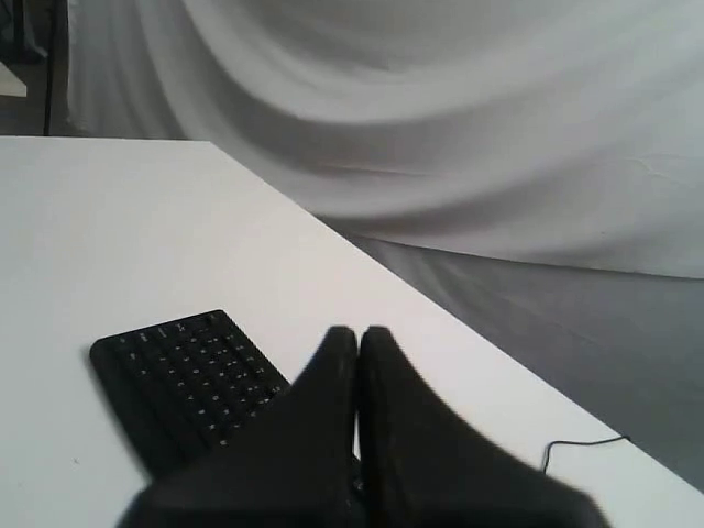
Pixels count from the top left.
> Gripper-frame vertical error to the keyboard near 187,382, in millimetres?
Down 220 mm.
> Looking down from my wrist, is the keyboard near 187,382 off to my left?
Yes.
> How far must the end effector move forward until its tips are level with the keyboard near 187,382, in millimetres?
322 mm.
